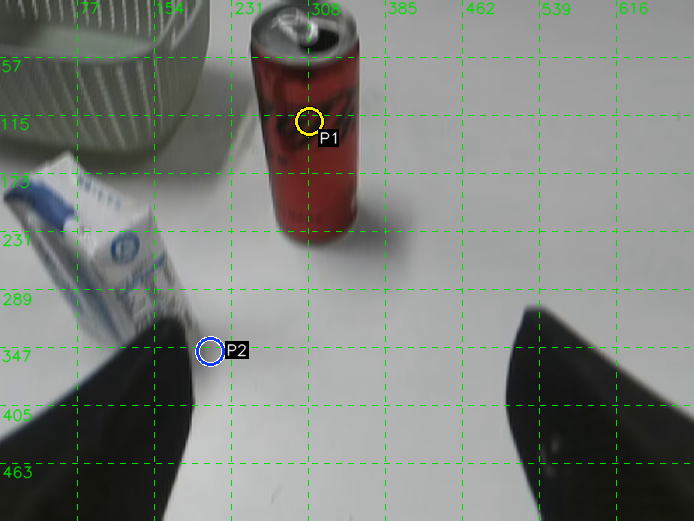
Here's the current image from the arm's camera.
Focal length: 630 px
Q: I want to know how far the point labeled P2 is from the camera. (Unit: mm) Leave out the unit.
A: 358
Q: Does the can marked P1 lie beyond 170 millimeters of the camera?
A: Yep
